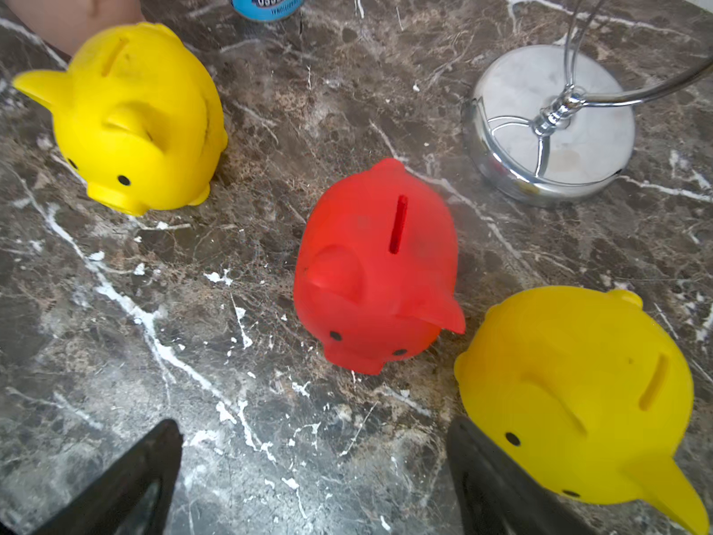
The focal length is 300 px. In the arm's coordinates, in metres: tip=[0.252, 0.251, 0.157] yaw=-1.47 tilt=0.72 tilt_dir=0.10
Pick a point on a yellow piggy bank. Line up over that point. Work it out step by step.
Yellow piggy bank: pixel (132, 103)
Going straight down, the gripper lands at: (315, 385)
Gap right in the image ≈ -0.107 m
Gap up in the image ≈ 0.154 m
Image right, in the arm's axes = (cos(yaw), sin(yaw)) = (cos(-1.47), sin(-1.47)) = (0.101, -0.995)
Image up, in the arm's axes = (-sin(yaw), cos(yaw)) = (0.995, 0.101)
Move = gap right × image right + gap up × image up = -0.107 × (0.101, -0.995) + 0.154 × (0.995, 0.101) = (0.142, 0.122) m
Target = tip + move = (0.252, 0.251) + (0.142, 0.122) = (0.394, 0.373) m
Length of the move = √(0.142² + 0.122²) = 0.187 m
Lined up to begin with (within 0.02 m)? 0.187 ≥ 0.02, so no
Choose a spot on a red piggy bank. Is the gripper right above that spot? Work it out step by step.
Red piggy bank: pixel (375, 275)
Going straight down, the gripper lands at: (315, 385)
Gap right in the image ≈ 0.030 m
Gap up in the image ≈ 0.058 m
Image right, in the arm's axes = (cos(yaw), sin(yaw)) = (cos(-1.47), sin(-1.47)) = (0.101, -0.995)
Image up, in the arm's axes = (-sin(yaw), cos(yaw)) = (0.995, 0.101)
Move = gap right × image right + gap up × image up = 0.030 × (0.101, -0.995) + 0.058 × (0.995, 0.101) = (0.061, -0.024) m
Target = tip + move = (0.252, 0.251) + (0.061, -0.024) = (0.313, 0.227) m
Length of the move = √(0.061² + (-0.024)²) = 0.066 m
Lined up (within 0.02 m)? 0.066 ≥ 0.02, so no
